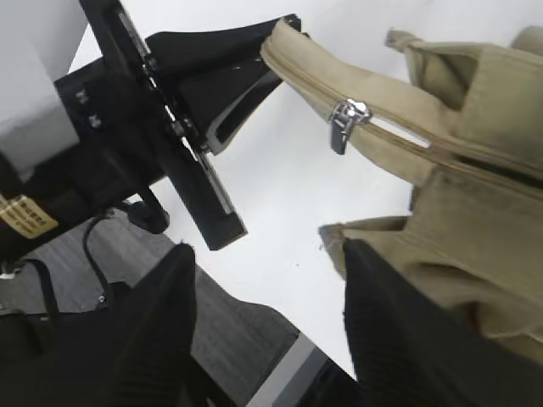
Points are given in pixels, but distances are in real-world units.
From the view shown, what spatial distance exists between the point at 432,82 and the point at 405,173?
0.04 meters

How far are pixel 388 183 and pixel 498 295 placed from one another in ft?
0.67

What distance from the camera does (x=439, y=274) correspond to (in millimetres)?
179

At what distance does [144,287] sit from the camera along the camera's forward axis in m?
0.09

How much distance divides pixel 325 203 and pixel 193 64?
0.753 ft

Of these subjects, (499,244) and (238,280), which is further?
(238,280)

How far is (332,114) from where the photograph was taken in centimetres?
18.0

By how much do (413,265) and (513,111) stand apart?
0.240ft

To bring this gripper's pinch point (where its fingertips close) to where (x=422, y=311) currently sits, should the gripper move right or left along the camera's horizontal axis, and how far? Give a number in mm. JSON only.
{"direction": "right", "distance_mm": 30}

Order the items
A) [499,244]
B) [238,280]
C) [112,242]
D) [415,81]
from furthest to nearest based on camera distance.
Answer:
[112,242] → [238,280] → [415,81] → [499,244]

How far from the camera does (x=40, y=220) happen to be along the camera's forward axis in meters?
0.19

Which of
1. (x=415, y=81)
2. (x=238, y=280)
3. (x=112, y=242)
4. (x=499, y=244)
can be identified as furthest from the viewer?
(x=112, y=242)

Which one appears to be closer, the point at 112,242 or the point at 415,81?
the point at 415,81

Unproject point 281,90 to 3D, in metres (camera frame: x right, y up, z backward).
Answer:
(0.008, 0.099, -0.419)

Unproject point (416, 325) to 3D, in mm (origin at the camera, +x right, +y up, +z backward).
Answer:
(26, -25, -76)

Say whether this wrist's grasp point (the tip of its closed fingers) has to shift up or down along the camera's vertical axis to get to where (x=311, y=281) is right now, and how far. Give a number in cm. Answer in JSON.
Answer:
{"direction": "down", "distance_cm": 6.5}

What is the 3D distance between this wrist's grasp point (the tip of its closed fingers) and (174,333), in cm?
3.3

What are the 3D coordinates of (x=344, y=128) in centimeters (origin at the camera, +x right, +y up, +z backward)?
(3.0, 2.6, -17.9)

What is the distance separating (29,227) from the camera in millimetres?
193

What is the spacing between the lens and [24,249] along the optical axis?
20.3 centimetres

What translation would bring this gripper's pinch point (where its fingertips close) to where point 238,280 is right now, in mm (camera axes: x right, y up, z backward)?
(-36, -74, -327)

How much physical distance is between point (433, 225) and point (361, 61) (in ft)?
0.81

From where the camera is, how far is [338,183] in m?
0.39

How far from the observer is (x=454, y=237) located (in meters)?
0.17

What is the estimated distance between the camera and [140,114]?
193 millimetres

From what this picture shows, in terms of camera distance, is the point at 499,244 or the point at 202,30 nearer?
the point at 499,244

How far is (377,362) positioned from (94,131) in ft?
0.52
